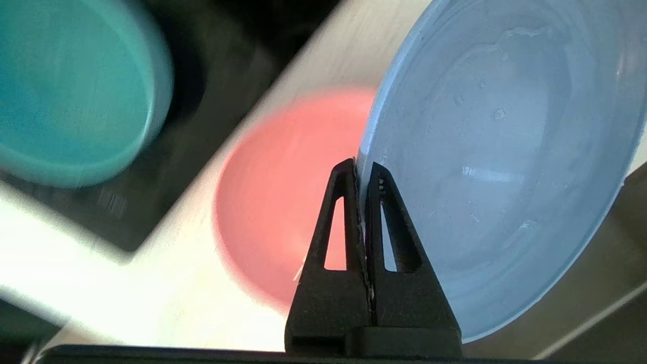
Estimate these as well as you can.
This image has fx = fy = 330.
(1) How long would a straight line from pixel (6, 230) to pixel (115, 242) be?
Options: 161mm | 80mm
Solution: 80mm
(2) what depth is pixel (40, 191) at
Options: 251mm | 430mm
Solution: 251mm
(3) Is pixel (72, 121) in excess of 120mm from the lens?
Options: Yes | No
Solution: Yes
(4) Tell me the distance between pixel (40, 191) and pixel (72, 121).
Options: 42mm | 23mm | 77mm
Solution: 77mm
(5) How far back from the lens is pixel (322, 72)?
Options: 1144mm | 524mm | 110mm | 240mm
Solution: 240mm
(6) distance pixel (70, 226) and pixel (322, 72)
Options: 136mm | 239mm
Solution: 239mm
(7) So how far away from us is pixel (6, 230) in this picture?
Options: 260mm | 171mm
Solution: 260mm
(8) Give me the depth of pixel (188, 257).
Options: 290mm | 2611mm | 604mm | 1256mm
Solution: 290mm
